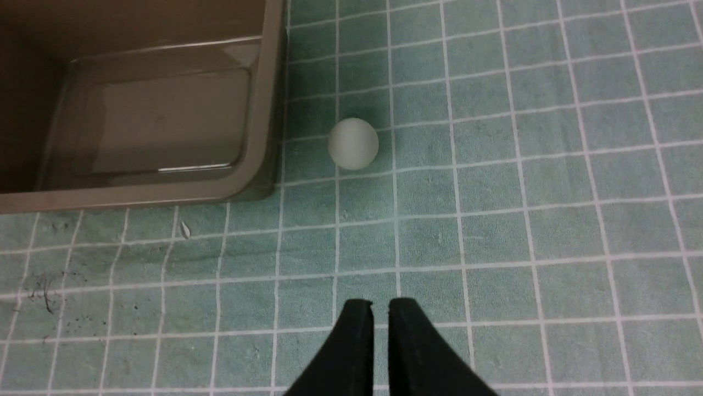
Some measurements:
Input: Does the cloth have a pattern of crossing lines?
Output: Yes, a grid of pale lines.
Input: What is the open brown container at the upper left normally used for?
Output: It is normally used for holding or storing things.
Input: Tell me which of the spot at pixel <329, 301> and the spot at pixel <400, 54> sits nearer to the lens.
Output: The spot at pixel <329, 301>.
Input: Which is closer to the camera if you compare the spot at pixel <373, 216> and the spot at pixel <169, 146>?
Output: The spot at pixel <373, 216>.
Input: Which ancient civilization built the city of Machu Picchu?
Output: The Inca
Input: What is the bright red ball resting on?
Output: The ball is white, not red; it's on the checked cloth.
